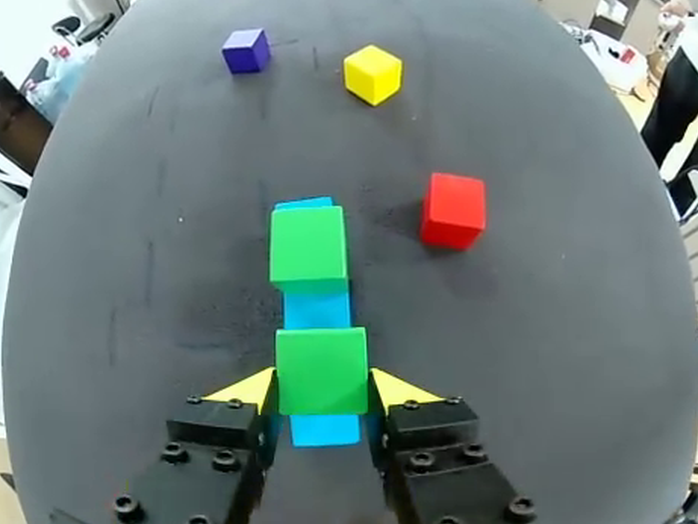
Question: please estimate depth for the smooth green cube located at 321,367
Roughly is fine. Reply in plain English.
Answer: In this image, the depth of the smooth green cube located at 321,367 is roughly 10 centimeters.

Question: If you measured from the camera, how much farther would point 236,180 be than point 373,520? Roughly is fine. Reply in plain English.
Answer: The additional distance from the camera to point 236,180, beyond point 373,520, is 7 centimeters.

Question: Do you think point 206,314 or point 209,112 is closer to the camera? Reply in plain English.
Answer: Comparing point 206,314 with point 209,112, the nearer to the camera is point 206,314.

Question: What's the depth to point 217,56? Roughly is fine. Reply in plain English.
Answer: The camera's distance to point 217,56 comes out to 25 centimeters.

